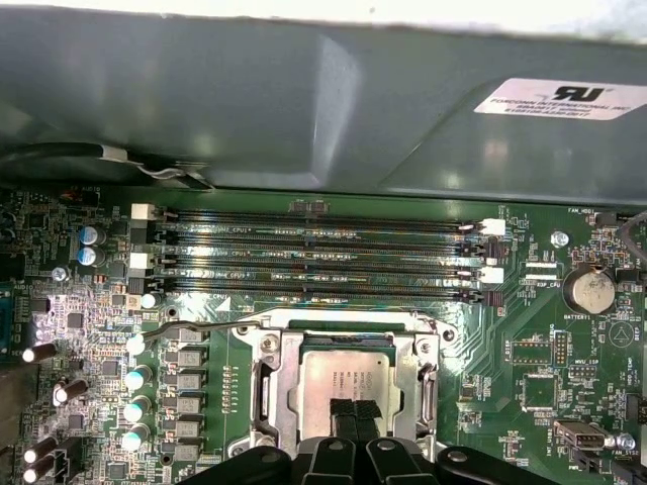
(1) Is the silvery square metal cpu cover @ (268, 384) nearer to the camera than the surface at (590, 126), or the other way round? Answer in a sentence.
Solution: When the surface at (590, 126) and the silvery square metal cpu cover @ (268, 384) are compared by distance to the camera, the closer is the surface at (590, 126).
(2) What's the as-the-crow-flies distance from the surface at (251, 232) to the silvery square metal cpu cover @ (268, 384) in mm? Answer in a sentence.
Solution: Between the surface at (251, 232) and the silvery square metal cpu cover @ (268, 384), the distance is 67mm.
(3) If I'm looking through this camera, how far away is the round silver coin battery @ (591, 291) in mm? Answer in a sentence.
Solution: The round silver coin battery @ (591, 291) lies at roughly 182mm from the camera.
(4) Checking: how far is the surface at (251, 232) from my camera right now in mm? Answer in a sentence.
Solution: The camera sees the surface at (251, 232) at a depth of 180mm.
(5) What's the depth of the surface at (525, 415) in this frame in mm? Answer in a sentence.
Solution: The camera is separated from the surface at (525, 415) by 186mm.
